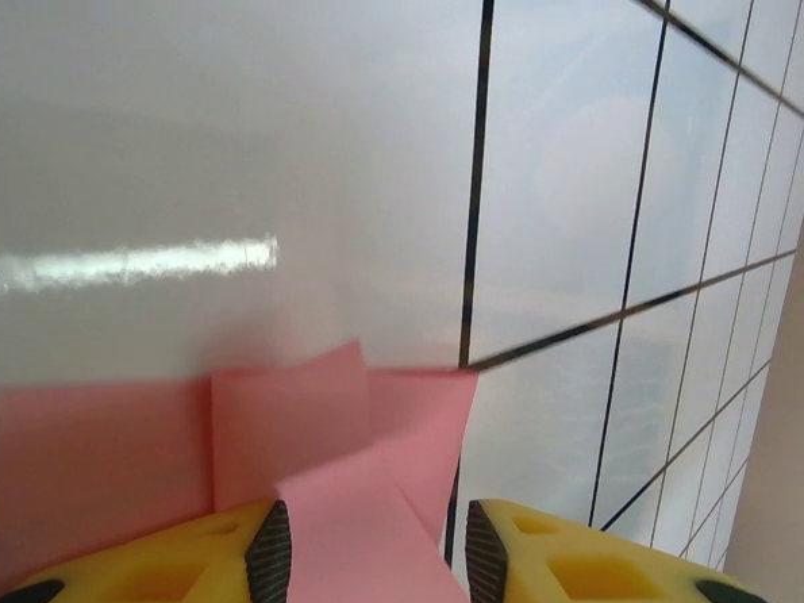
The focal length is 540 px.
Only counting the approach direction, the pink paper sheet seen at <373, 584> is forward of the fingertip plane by 1cm.
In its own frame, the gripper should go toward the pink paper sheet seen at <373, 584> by 0cm to the left and 3cm down.
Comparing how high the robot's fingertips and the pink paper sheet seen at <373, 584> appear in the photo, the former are higher.
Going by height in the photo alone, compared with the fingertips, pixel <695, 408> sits higher.
